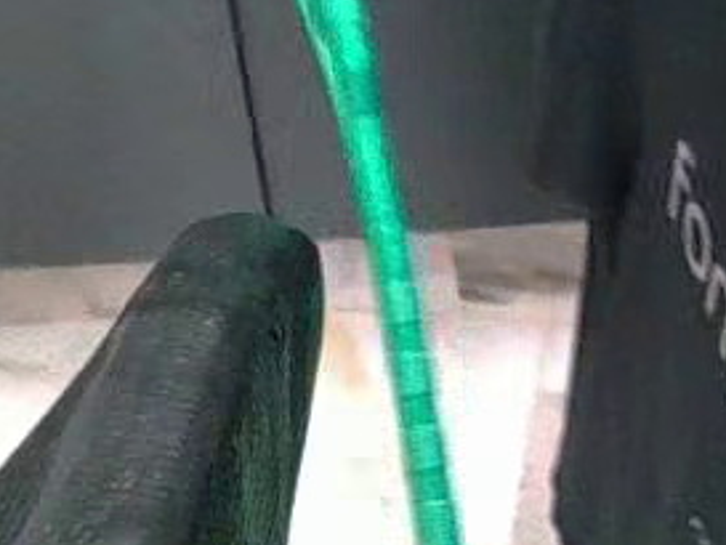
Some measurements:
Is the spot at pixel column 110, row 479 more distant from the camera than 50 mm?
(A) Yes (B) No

(A) Yes

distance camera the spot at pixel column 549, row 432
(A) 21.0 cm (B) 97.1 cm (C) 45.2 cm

(B) 97.1 cm

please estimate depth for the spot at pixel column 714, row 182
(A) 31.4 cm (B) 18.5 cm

(A) 31.4 cm

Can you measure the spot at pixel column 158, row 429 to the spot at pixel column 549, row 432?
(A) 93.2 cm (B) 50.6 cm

(A) 93.2 cm

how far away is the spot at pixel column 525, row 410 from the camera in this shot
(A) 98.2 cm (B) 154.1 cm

(A) 98.2 cm

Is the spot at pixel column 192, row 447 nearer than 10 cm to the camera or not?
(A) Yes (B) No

(A) Yes

